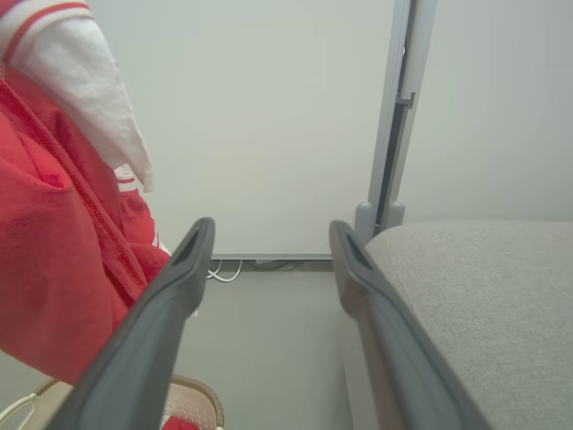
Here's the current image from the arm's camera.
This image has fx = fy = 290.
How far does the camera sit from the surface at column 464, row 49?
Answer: roughly 58.3 cm
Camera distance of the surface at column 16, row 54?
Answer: roughly 13.5 cm
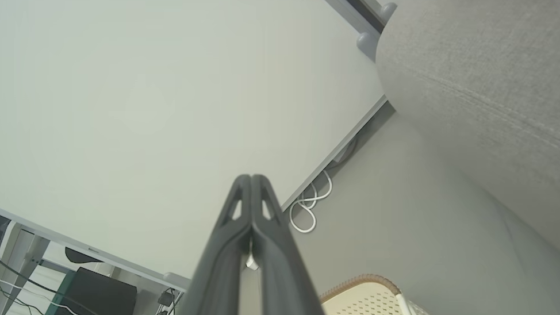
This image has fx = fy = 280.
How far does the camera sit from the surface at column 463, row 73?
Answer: roughly 26.0 cm
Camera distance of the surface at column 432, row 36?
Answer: roughly 30.9 cm
